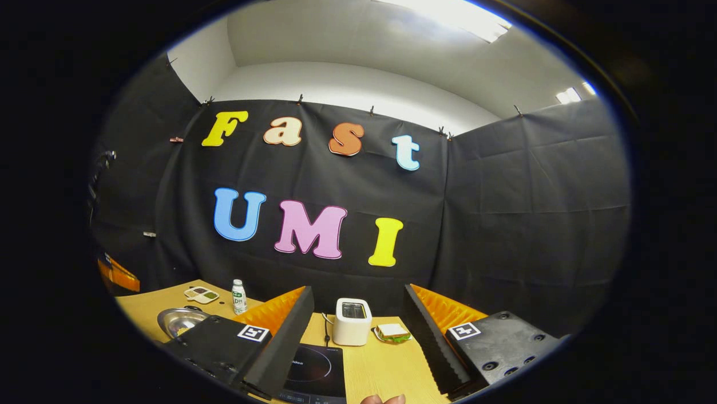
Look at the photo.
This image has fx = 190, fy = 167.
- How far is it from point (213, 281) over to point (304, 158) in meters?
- 1.029 m
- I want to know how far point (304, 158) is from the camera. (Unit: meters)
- 1.016 m
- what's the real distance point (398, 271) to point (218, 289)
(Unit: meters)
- 1.051 m
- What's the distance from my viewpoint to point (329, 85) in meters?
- 1.346 m
